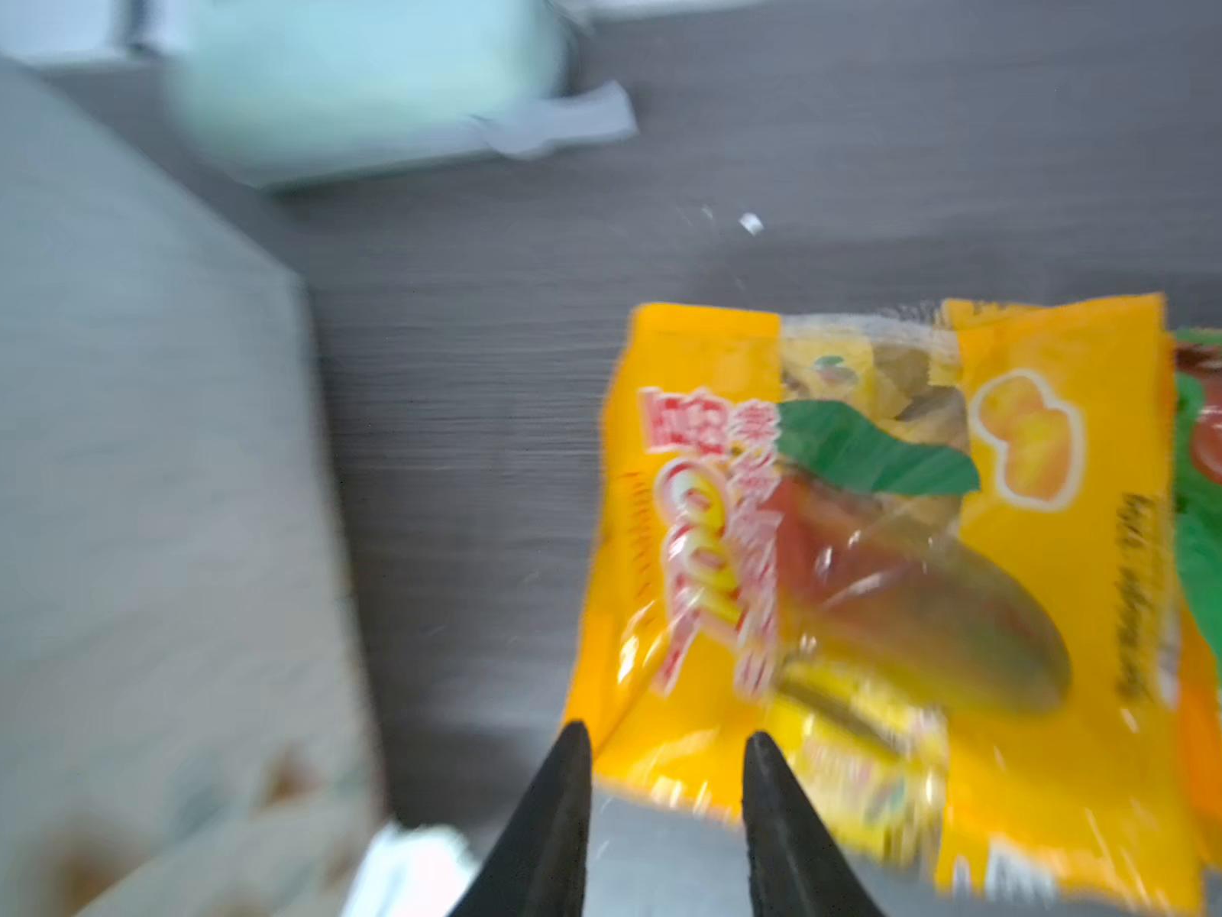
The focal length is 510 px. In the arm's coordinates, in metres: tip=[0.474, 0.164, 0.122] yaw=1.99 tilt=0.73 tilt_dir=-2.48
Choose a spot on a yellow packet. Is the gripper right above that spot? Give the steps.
Yellow packet: at (881, 594)
Where the gripper would land: (695, 708)
Error right in the picture ≈ 0.048 m
Error up in the picture ≈ 0.026 m
Picture right, in the arm's axes = (cos(yaw), sin(yaw)) = (cos(1.99), sin(1.99)) = (-0.407, 0.913)
Picture up, in the arm's axes = (-sin(yaw), cos(yaw)) = (-0.913, -0.407)
Move = error right · picture right + error up · picture up = 0.048 · (-0.407, 0.913) + 0.026 · (-0.913, -0.407) = (-0.043, 0.033) m
Target = tip + move = (0.474, 0.164) + (-0.043, 0.033) = (0.431, 0.197) m
Distance to move = √((-0.043)² + 0.033²) = 0.054 m
Lined up (within 0.02 m)? 0.054 ≥ 0.02, so no
